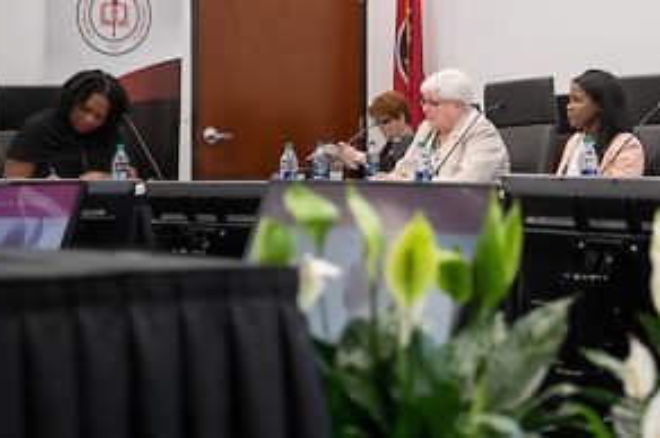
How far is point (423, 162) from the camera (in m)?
6.38
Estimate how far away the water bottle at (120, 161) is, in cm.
691.2
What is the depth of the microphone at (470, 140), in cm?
633.4
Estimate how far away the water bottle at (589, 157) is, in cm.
586.7
